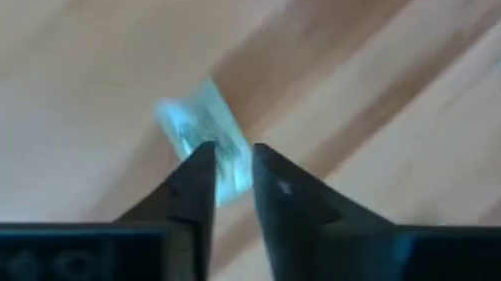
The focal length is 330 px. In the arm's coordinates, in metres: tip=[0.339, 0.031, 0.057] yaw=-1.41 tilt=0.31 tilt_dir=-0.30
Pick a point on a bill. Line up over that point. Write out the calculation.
Bill: at (206, 133)
Going straight down, the gripper lands at: (212, 133)
Error right in the picture ≈ -0.004 m
Error up in the picture ≈ 0.000 m
Picture right, in the arm's axes = (cos(yaw), sin(yaw)) = (cos(-1.41), sin(-1.41)) = (0.160, -0.987)
Picture up, in the arm's axes = (-sin(yaw), cos(yaw)) = (0.987, 0.160)
Move = error right × picture right + error up × picture up = -0.004 × (0.160, -0.987) + 0.000 × (0.987, 0.160) = (-0.001, 0.004) m
Goal = tip + move = (0.339, 0.031) + (-0.001, 0.004) = (0.338, 0.035) m
Distance to move = √((-0.001)² + 0.004²) = 0.004 m
Lined up to begin with (within 0.02 m)? 0.004 < 0.02, so yes
